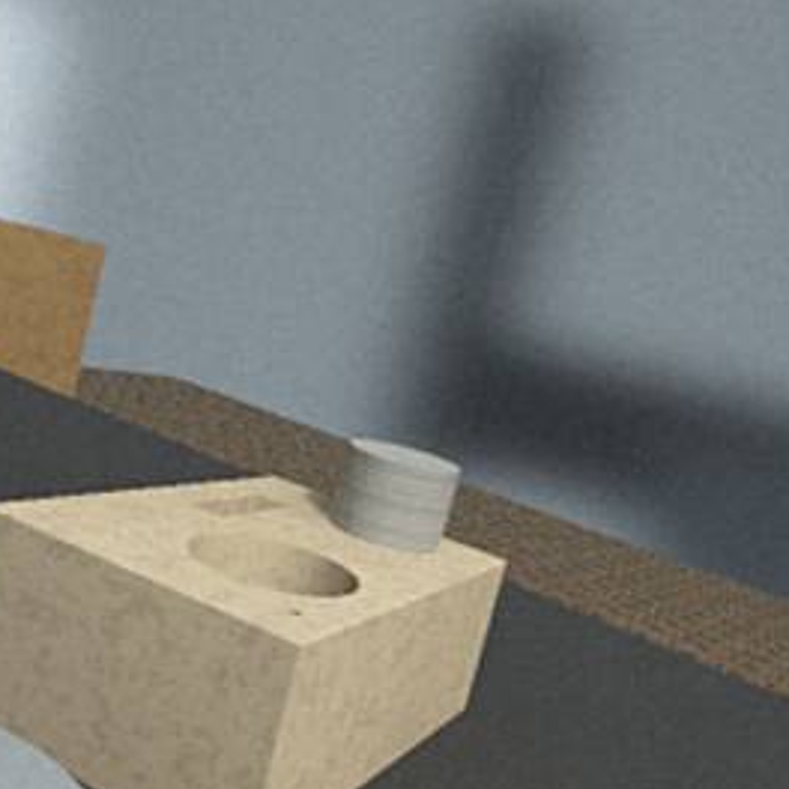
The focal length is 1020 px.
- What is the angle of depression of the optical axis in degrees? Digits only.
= 5
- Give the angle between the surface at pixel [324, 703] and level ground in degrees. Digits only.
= 90
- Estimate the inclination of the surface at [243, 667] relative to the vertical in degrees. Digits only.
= 0
